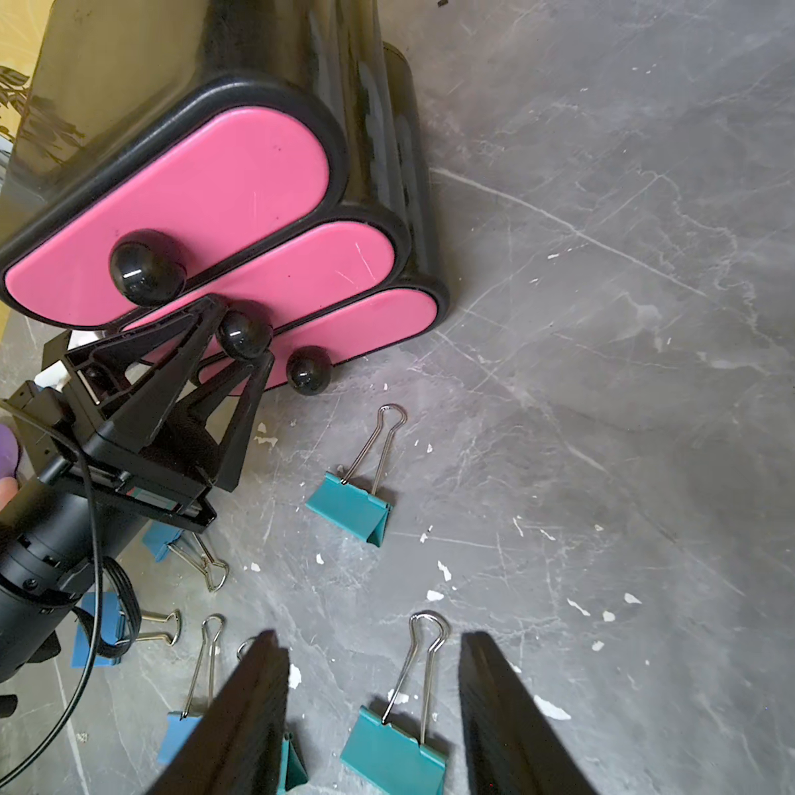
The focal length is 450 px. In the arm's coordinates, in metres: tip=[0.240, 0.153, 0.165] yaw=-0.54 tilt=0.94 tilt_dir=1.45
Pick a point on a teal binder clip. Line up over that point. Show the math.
Teal binder clip: pixel (401, 766)
Going straight down, the gripper lands at: (520, 614)
Gap right in the picture ≈ -0.063 m
Gap up in the picture ≈ -0.067 m
Picture right, in the arm's axes = (cos(yaw), sin(yaw)) = (cos(-0.54), sin(-0.54)) = (0.858, -0.514)
Picture up, in the arm's axes = (-sin(yaw), cos(yaw)) = (0.514, 0.858)
Move = gap right × picture right + gap up × picture up = -0.063 × (0.858, -0.514) + (-0.067) × (0.514, 0.858) = (-0.088, -0.025) m
Target = tip + move = (0.240, 0.153) + (-0.088, -0.025) = (0.152, 0.128) m
Distance to move = √((-0.088)² + (-0.025)²) = 0.091 m
Lined up before moving (within 0.02 m)? 0.091 ≥ 0.02, so no
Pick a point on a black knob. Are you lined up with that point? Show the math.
Black knob: pixel (309, 368)
Going straight down, the gripper lands at: (520, 614)
Gap right in the picture ≈ -0.106 m
Gap up in the picture ≈ 0.131 m
Picture right, in the arm's axes = (cos(yaw), sin(yaw)) = (cos(-0.54), sin(-0.54)) = (0.858, -0.514)
Picture up, in the arm's axes = (-sin(yaw), cos(yaw)) = (0.514, 0.858)
Move = gap right × picture right + gap up × picture up = -0.106 × (0.858, -0.514) + 0.131 × (0.514, 0.858) = (-0.024, 0.167) m
Target = tip + move = (0.240, 0.153) + (-0.024, 0.167) = (0.216, 0.320) m
Distance to move = √((-0.024)² + 0.167²) = 0.169 m
Lined up (within 0.02 m)? 0.169 ≥ 0.02, so no
